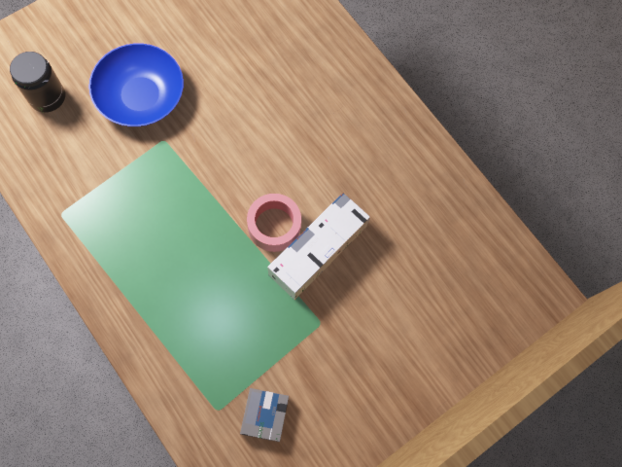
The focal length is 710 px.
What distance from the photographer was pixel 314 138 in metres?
1.50

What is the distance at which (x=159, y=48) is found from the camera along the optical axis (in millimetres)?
1493

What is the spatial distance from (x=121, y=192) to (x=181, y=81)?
0.26m

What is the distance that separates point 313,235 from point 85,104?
1.861 feet

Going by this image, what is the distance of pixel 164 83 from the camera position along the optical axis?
1.51 metres

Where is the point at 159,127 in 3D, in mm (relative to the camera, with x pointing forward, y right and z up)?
(1490, -315, 220)

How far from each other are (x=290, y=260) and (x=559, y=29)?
173.6 centimetres

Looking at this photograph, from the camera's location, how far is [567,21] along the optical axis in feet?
8.48

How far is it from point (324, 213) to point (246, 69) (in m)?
0.39

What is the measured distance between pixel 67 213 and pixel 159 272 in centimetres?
22.4

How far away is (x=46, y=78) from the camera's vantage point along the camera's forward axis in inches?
54.92

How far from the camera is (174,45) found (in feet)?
5.08

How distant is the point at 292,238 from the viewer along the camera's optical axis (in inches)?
54.39

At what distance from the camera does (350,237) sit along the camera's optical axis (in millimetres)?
1374

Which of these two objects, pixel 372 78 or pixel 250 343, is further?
pixel 372 78

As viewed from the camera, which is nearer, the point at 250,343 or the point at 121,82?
the point at 250,343

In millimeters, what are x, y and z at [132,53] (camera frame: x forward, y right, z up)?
(1505, -376, 380)

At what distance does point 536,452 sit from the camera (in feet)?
6.99

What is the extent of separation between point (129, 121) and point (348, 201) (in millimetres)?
485

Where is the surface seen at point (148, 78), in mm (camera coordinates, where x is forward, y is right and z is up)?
(1518, -346, 330)
